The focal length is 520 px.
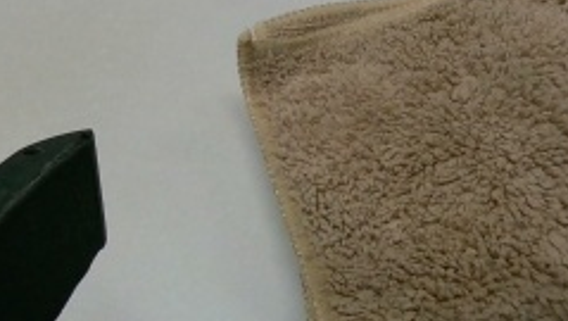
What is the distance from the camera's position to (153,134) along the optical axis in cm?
20.6

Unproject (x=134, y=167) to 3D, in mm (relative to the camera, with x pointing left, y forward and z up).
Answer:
(56, 198, -2)

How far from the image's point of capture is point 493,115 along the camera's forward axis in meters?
0.159

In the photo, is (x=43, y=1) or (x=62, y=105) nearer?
(x=62, y=105)

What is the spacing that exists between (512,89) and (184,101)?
12.5 cm

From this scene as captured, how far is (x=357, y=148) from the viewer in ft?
0.542

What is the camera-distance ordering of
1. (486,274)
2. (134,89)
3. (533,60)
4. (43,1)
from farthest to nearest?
(43,1), (134,89), (533,60), (486,274)

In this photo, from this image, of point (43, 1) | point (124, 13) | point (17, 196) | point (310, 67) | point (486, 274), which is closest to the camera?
point (17, 196)

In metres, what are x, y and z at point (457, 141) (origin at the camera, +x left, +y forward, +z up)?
(-0.054, 0.158, 0.006)

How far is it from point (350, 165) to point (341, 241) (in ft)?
0.084

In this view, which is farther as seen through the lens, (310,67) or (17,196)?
(310,67)

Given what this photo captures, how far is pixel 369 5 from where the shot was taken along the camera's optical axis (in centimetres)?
19.6

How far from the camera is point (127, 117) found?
0.705 ft

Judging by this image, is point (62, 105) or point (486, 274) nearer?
point (486, 274)

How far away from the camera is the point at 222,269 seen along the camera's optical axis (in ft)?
0.540

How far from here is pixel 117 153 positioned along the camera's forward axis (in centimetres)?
20.4

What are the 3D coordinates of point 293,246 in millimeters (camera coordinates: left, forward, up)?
(-3, 163, -26)

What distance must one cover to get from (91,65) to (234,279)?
0.136m

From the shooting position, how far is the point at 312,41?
0.628ft

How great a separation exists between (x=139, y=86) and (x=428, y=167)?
0.431ft

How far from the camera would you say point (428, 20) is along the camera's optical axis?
7.33 inches

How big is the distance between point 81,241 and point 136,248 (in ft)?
0.308

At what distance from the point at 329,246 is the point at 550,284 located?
57mm
